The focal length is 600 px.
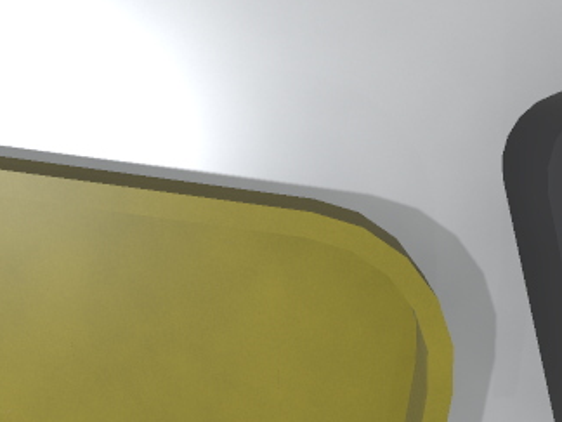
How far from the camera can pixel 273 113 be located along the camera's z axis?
17.0 cm

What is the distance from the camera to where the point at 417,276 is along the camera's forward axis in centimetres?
14.9

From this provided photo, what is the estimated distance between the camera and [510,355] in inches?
6.89

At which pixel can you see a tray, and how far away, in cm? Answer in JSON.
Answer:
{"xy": [82, 407], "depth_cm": 18.6}

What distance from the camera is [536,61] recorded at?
0.16 m

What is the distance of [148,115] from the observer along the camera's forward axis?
0.17 m

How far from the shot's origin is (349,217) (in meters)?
0.16

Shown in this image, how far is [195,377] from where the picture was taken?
0.18m

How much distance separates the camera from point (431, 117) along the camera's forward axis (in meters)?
0.17

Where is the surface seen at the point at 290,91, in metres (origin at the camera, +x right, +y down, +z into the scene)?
(0.003, -0.033, 0.169)
